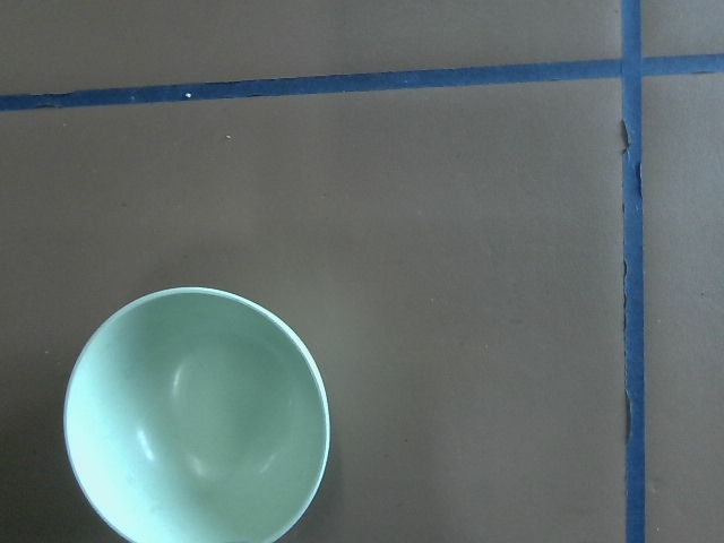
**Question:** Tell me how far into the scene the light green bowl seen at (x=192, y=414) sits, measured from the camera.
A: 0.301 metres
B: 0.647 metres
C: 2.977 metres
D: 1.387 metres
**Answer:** A

